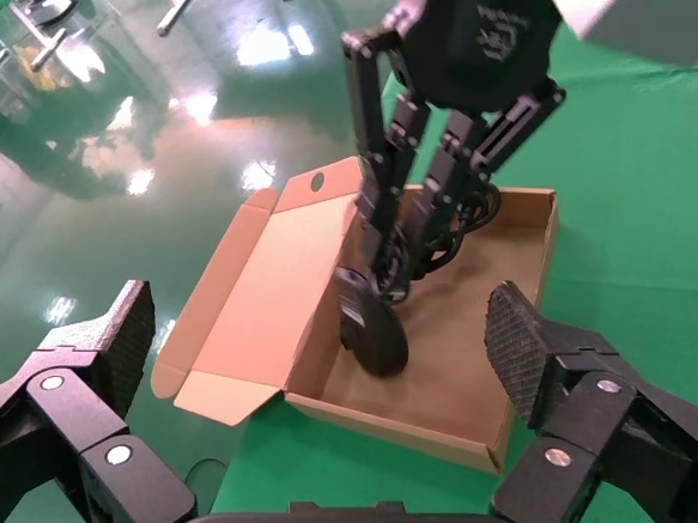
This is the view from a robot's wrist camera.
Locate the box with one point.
(x=450, y=391)
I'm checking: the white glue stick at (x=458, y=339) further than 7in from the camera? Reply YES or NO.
I can't find the white glue stick in this picture.
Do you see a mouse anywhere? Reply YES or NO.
YES
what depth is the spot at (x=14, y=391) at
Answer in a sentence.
It's about 3.9in away.
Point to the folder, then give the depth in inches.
This photo doesn't show any folder.
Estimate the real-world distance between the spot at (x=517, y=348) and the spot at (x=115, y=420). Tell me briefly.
Close to 4.0in.
